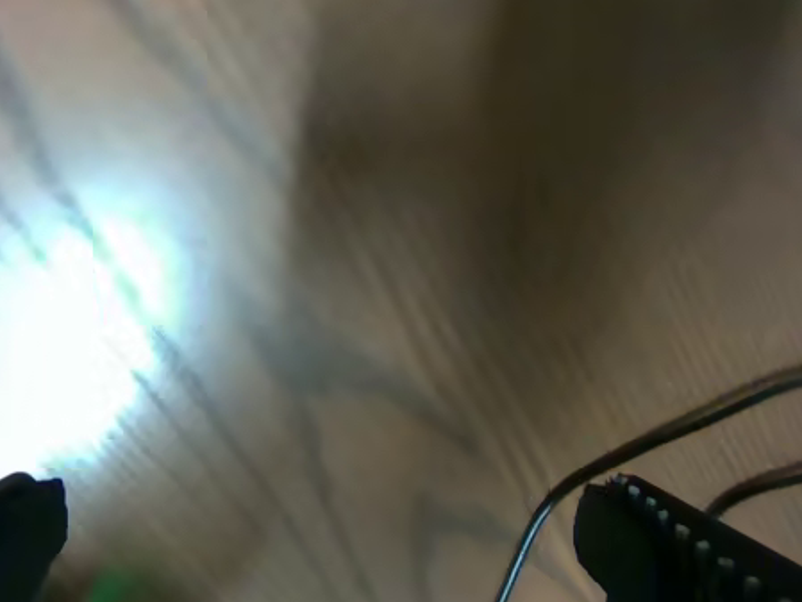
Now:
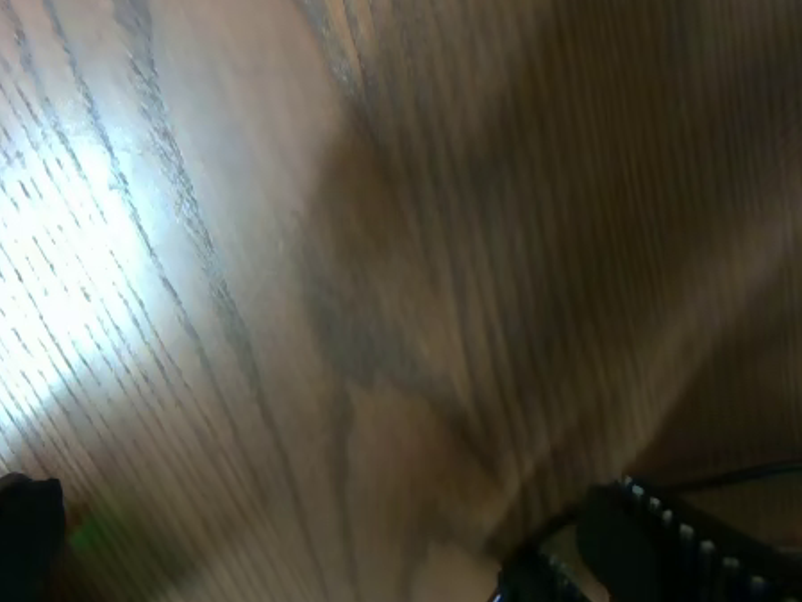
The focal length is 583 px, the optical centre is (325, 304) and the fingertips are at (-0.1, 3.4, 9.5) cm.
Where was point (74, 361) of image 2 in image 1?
[38, 432]
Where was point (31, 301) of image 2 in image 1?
out of view
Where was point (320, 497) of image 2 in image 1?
[310, 514]
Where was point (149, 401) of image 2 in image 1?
[117, 454]
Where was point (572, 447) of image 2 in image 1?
[549, 410]
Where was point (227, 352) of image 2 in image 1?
[179, 392]
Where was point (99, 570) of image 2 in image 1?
out of view
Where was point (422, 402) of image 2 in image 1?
[382, 398]
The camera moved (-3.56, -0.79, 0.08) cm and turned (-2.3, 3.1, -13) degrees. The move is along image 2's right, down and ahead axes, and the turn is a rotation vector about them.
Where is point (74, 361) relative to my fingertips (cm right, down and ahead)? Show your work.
In image 1: (38, 432)
Lens distortion: small
Corrected for the turn = (38, 432) rotated by (2.3, -3.1, 13) degrees = (-20, 338)
Disparity in x = -20 - 74 = -94 px
Pixels from centre = -20 - 325 = -345 px
Depth = (focal length * move right - pixels from centre * move ahead) / disparity = (583 * (-3.56) - (-345) * 0.08) / (-94) = (-2075.48 - (-27.6)) / (-94) = -2047.88 / (-94) = 21.8 cm
Right of the camera = (x - centre x) * depth / focal length = (74 - 325) * 21.8 / 583 = -9.4 cm
Down from the camera = (y - centre y) * depth / focal length = (361 - 304) * 21.8 / 583 = 2.1 cm
From the fingertips = (right, down, depth) - fingertips = (-9.4, 2.1, 21.8) - (-0.1, 3.4, 9.5) = (-9.3, -1.3, 12.3) cm
If I closed now, would that point be between the fingertips? no
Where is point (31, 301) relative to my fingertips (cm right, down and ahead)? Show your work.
In image 1: out of view, so can't triangulate
Depth: about 20.5 cm
Right of the camera = (x - centre x) * depth / focal length = (31 - 325) * 20.5 / 583 = -10.3 cm
Down from the camera = (y - centre y) * depth / focal length = (301 - 304) * 20.5 / 583 = -0.1 cm
From the fingertips = (right, down, depth) - fingertips = (-10.3, -0.1, 20.5) - (-0.1, 3.4, 9.5) = (-10.2, -3.5, 11.0) cm
If I closed now, would that point be between the fingertips? no
